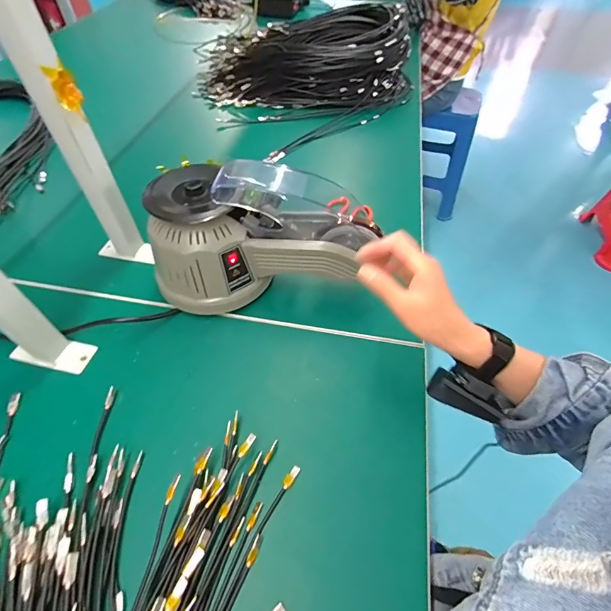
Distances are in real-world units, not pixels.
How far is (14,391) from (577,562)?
538mm

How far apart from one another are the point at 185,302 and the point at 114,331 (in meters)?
0.10

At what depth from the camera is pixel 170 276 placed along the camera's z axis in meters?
0.45

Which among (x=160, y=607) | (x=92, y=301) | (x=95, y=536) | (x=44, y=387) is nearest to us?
(x=160, y=607)

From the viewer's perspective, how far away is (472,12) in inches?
47.22

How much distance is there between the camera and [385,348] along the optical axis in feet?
1.48

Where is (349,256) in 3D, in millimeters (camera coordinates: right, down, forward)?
(52, -58, 423)

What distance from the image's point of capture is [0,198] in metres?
0.64

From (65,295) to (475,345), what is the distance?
1.737 feet

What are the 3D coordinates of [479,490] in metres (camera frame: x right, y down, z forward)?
(0.463, 0.493, 0.951)

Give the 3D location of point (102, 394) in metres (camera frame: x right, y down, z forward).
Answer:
(-0.236, 0.103, 0.415)

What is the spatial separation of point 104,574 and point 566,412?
44.5 centimetres

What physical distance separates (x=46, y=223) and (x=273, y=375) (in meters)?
0.50

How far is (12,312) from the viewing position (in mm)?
359

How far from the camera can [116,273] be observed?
54.0cm

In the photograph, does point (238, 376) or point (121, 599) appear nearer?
point (121, 599)

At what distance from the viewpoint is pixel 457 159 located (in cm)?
168.2

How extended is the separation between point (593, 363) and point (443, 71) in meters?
1.41

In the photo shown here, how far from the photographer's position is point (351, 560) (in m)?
0.35

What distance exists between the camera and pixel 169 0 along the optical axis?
1.47 meters

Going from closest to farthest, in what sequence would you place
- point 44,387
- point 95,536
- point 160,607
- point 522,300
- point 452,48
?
point 160,607 < point 95,536 < point 44,387 < point 452,48 < point 522,300

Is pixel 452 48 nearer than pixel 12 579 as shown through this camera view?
No

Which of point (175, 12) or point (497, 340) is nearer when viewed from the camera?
point (497, 340)
